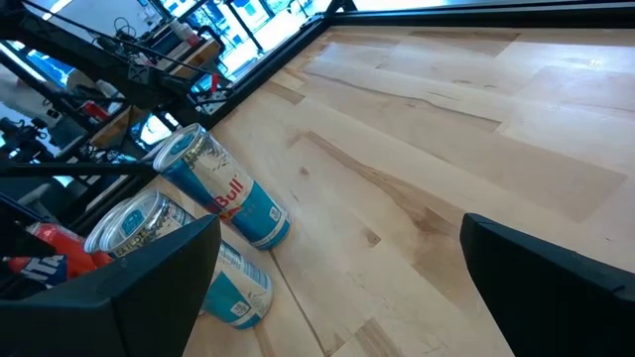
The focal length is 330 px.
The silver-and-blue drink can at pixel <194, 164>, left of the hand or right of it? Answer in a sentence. Relative to the end effector, the silver-and-blue drink can at pixel <194, 164> falls on the left.
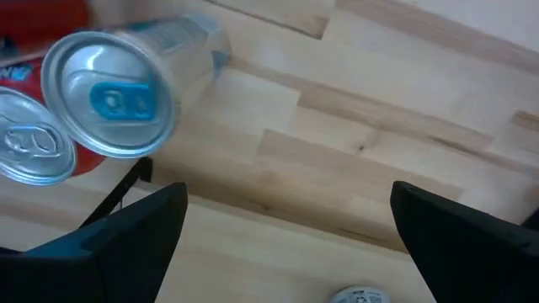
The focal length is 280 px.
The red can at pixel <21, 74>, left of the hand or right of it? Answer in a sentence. Relative to the end effector, the red can at pixel <21, 74> falls on the left.
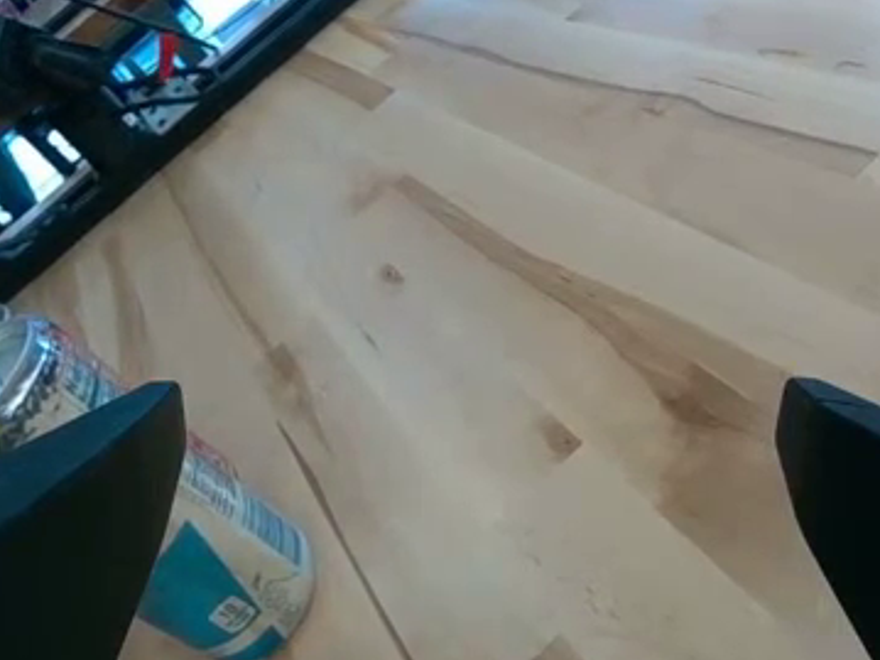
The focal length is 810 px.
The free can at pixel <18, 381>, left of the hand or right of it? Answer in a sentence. Relative to the end effector, the free can at pixel <18, 381> falls on the left.
